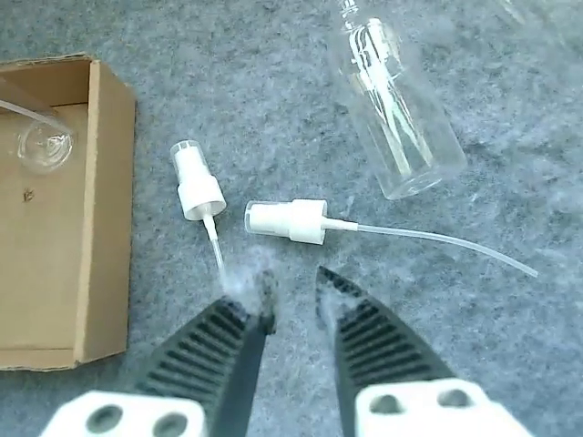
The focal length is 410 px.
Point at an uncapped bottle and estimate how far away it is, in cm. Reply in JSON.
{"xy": [398, 123], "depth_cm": 22.5}
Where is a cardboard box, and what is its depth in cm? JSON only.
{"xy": [103, 228], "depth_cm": 20.4}
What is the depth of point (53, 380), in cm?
22.8
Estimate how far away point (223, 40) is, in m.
0.250
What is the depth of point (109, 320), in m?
0.207
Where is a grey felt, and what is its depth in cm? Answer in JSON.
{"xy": [510, 365], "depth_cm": 19.7}
